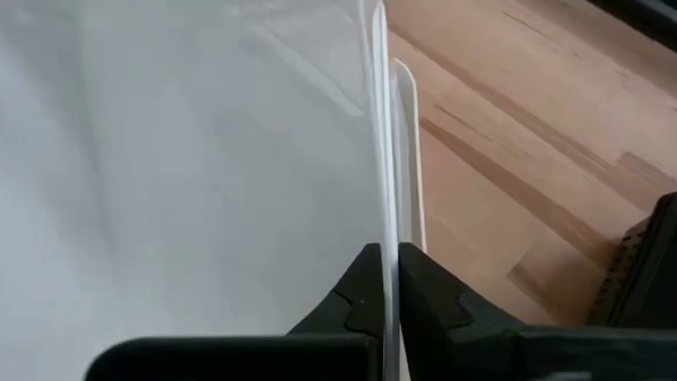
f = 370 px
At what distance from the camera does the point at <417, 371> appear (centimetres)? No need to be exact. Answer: 7 centimetres.
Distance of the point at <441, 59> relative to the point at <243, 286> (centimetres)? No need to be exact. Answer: 21 centimetres.
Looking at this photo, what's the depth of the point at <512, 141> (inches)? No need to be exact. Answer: 10 inches.
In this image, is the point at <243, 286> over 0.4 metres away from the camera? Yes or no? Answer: No.
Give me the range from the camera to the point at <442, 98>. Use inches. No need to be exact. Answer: 10 inches.
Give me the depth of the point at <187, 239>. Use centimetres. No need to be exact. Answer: 24 centimetres.
